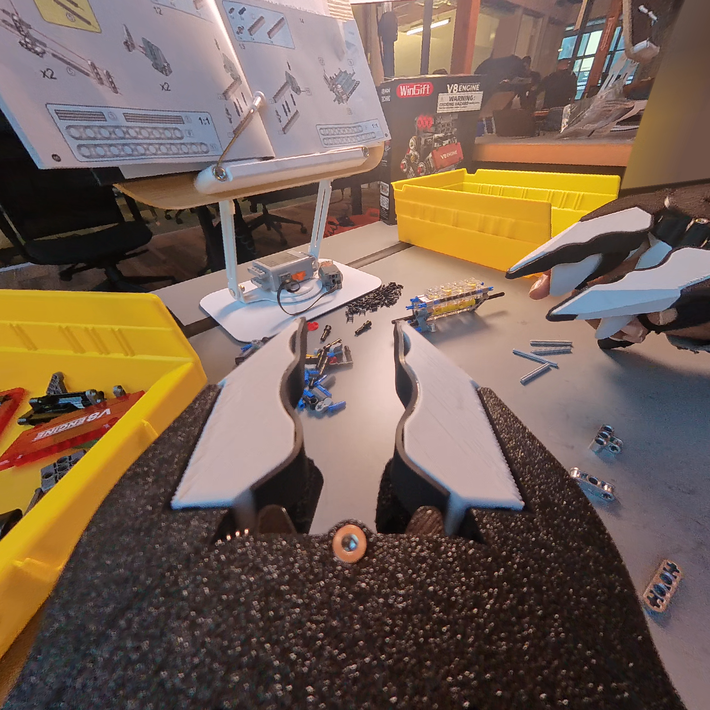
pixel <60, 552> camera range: 14 centimeters
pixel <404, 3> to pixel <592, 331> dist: 69 centimeters
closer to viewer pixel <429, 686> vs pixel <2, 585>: Pixel <429, 686>
